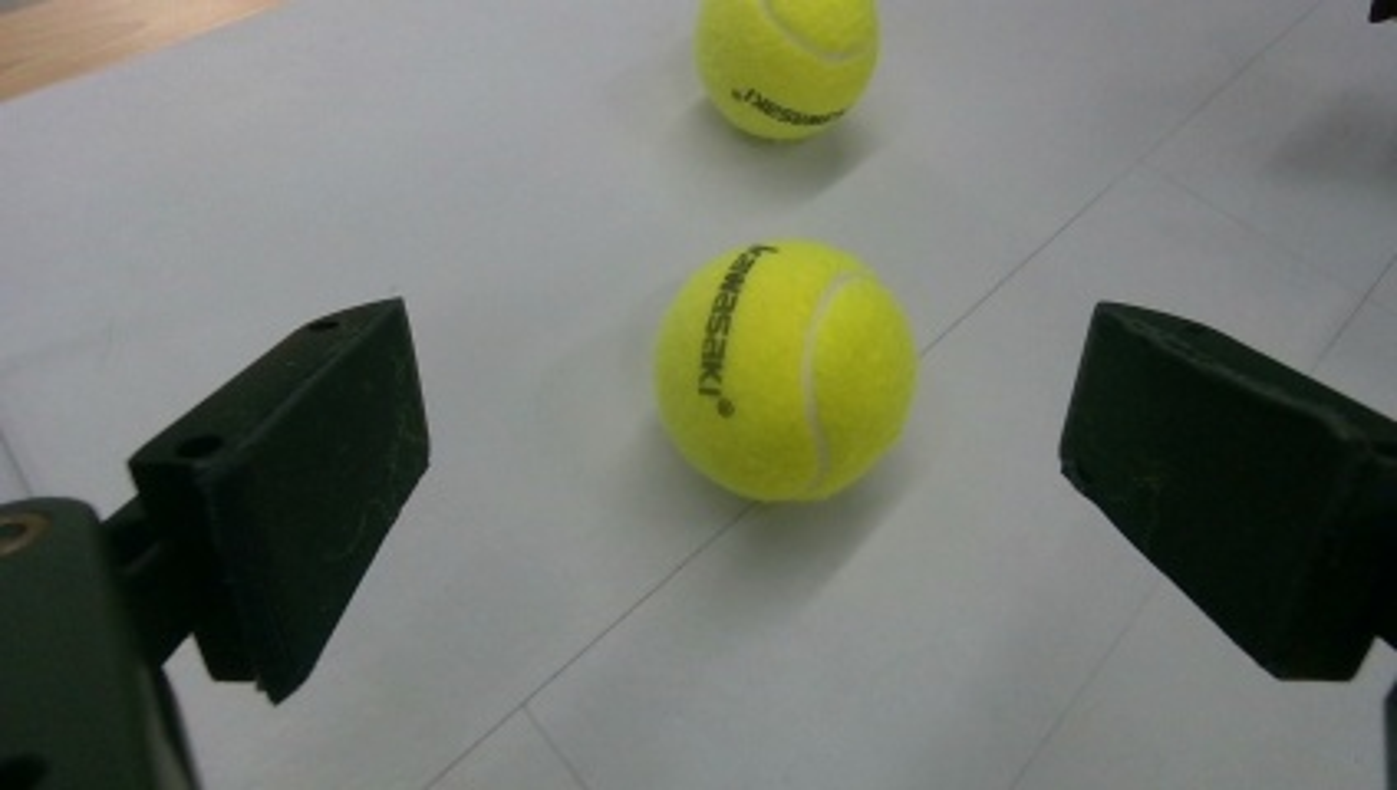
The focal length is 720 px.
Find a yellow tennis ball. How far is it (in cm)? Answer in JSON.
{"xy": [782, 51], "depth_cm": 23.3}
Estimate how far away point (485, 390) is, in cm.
21.0
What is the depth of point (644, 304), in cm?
23.1
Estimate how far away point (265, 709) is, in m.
0.161
